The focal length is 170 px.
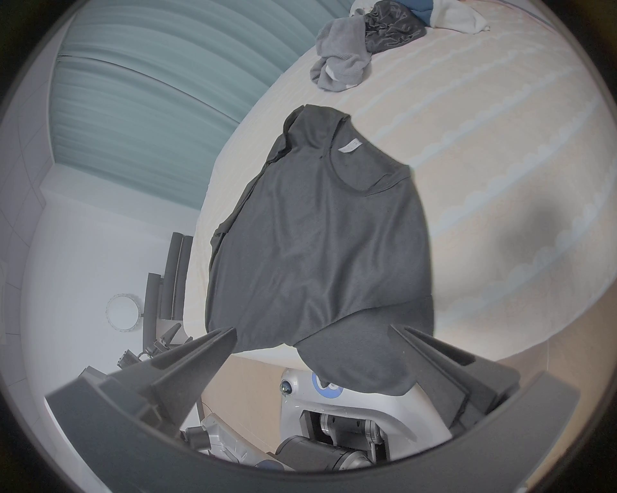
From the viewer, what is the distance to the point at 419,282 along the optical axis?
126 millimetres

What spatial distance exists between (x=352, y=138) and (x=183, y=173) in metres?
2.255

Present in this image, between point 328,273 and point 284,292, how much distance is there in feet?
0.269

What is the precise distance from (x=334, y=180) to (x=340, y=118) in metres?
0.130

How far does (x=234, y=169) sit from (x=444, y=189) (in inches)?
29.78

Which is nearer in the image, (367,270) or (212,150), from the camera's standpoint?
(367,270)

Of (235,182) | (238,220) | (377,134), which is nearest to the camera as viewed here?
(377,134)

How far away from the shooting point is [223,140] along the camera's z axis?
4.590ft

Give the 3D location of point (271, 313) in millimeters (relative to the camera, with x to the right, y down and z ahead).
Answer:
(-58, 106, 252)

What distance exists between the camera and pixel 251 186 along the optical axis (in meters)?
0.428

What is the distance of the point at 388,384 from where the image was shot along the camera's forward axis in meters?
0.125

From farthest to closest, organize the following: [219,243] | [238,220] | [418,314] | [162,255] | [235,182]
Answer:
[162,255] → [235,182] → [219,243] → [238,220] → [418,314]

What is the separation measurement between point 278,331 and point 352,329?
0.125 metres

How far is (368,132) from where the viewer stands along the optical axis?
20.9 centimetres

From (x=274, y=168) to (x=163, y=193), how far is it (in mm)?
2529

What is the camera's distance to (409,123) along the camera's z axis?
0.165m

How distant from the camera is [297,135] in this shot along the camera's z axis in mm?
306

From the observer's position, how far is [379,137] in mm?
195

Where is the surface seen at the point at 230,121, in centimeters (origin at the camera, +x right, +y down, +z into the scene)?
(-71.8, -116.8, 123.2)

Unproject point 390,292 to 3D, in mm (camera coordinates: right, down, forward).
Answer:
(76, 42, 141)

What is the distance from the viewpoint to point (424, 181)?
14.6 centimetres

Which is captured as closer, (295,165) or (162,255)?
(295,165)

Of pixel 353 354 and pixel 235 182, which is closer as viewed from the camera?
pixel 353 354
